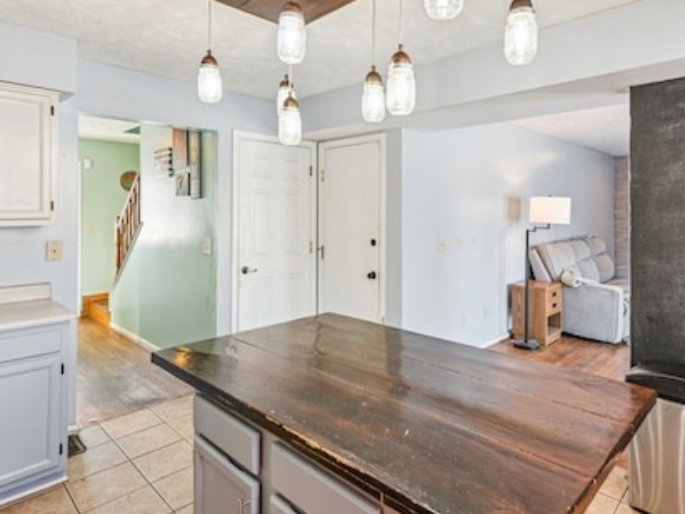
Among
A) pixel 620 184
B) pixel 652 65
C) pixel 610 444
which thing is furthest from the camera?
pixel 620 184

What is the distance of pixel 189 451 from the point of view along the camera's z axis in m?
2.85

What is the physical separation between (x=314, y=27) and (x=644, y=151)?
1.86 meters

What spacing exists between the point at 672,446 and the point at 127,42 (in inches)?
137

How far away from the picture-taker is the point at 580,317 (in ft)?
16.1

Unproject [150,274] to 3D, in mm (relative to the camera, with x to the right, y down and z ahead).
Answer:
(-1947, 155, 4678)

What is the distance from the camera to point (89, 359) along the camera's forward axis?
4501 mm

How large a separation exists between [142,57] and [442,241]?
2.69 meters

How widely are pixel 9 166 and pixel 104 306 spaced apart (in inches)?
169

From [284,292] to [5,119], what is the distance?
230 centimetres

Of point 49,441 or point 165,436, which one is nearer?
point 49,441

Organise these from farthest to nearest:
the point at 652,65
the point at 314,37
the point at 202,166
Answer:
the point at 202,166 → the point at 314,37 → the point at 652,65

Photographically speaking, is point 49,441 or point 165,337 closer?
point 49,441

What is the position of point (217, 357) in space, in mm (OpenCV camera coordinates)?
(-450, 359, 1677)

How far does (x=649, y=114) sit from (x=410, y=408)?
2027 mm

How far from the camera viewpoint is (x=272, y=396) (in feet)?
4.37

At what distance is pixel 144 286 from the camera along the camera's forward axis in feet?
15.8

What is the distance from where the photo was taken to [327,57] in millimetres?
2699

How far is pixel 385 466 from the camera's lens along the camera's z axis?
0.98 metres

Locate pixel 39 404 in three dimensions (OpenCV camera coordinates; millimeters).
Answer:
(-1513, 726, 2375)

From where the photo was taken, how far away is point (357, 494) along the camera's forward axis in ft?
3.44

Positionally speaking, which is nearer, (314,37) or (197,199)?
(314,37)

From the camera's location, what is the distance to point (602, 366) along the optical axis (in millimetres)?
4120
